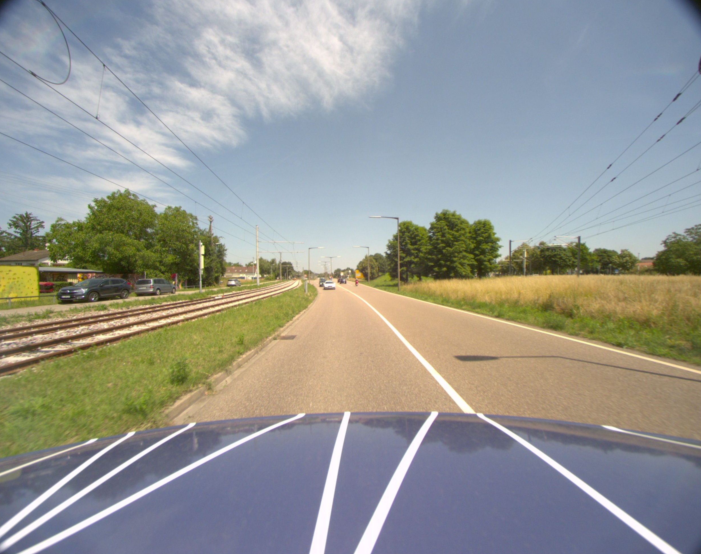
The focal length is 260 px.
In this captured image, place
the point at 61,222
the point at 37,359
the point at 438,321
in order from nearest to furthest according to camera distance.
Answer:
the point at 37,359
the point at 438,321
the point at 61,222

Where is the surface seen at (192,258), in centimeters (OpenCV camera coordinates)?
(-2341, -269, 3808)

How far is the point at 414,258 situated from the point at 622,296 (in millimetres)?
32417

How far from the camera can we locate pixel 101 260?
34085 mm

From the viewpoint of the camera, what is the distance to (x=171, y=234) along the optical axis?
3567 cm

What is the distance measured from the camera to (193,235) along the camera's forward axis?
124ft

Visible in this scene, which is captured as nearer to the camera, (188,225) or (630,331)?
(630,331)

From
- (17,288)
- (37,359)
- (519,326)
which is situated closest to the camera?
(37,359)

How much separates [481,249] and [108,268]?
58314mm

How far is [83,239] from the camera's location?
97.3 feet

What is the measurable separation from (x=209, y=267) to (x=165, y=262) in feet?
20.1

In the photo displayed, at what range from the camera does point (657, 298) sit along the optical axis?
7753 mm

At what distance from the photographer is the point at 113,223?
30.7 metres

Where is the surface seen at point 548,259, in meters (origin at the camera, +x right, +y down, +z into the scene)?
(55.86, -4.79, 73.51)

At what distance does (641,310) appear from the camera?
6.75m

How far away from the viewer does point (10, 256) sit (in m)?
74.7

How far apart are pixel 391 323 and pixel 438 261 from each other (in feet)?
94.1

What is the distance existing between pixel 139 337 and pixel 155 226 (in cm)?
4155

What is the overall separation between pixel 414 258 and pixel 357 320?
3142cm

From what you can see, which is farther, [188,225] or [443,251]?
[188,225]

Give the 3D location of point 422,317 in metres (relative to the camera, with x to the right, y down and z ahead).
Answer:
(3.21, 1.81, 11.57)

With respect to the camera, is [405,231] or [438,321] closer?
[438,321]

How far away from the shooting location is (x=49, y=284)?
3290cm
